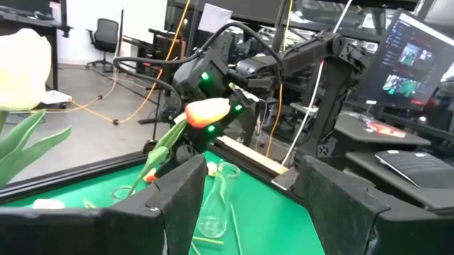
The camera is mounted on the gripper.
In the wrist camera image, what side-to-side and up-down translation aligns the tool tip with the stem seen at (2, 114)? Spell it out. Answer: Left: sixteen centimetres, up: one centimetre
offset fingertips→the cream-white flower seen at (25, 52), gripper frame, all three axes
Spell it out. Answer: Left: fourteen centimetres, up: five centimetres, forward: six centimetres
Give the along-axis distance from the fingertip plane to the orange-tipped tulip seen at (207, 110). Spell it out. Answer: Twenty-two centimetres
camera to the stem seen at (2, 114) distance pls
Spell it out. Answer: Fifteen centimetres
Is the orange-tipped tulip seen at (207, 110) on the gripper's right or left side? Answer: Left
